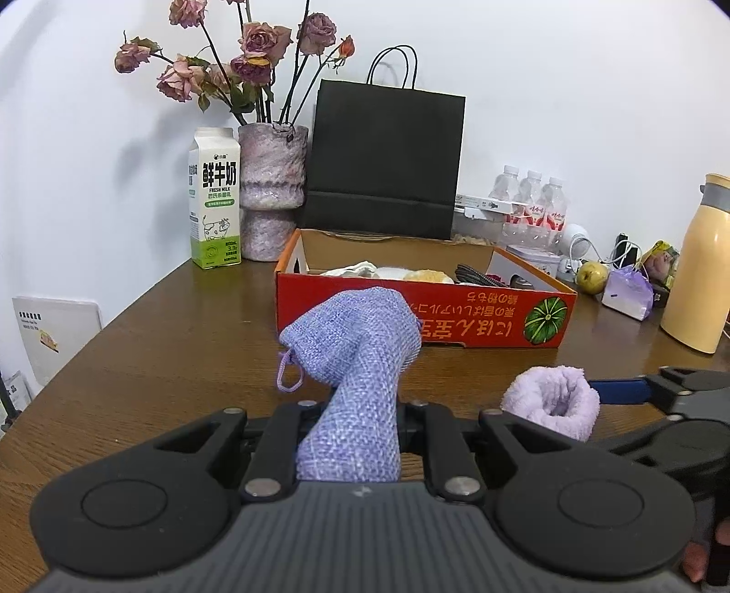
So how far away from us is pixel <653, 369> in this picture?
About 12.8 inches from the camera.

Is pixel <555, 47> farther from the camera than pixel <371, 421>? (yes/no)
Yes

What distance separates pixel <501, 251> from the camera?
Close to 20.7 inches.

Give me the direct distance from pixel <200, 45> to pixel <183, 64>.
Best guess: 10.9 inches.

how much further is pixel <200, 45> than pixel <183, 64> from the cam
It's 6.3 inches farther away.

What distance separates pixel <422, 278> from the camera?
14.7 inches from the camera.

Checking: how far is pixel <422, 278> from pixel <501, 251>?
Straight line: 9.1 inches.

